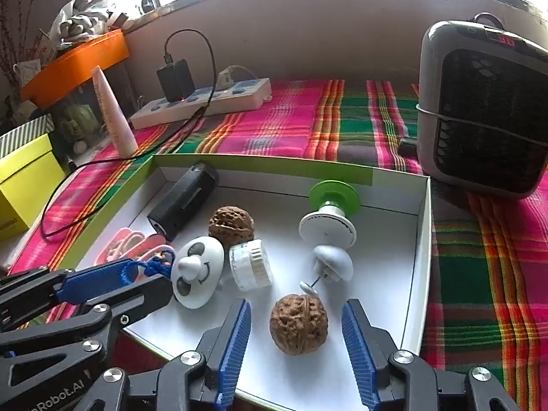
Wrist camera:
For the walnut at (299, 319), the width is 0.027m.
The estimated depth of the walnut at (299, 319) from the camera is 0.119m.
